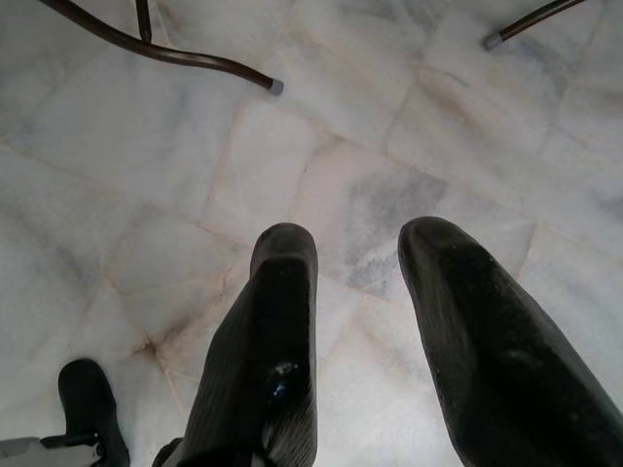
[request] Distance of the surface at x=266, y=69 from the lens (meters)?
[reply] 0.740 meters
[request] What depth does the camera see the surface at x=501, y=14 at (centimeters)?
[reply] 80.8 centimeters
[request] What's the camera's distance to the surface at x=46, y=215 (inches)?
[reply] 26.5 inches
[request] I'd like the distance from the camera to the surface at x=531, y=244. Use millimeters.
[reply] 728 millimeters
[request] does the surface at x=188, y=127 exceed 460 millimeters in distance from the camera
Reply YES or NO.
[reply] YES
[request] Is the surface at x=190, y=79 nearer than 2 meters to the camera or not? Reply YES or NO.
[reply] YES
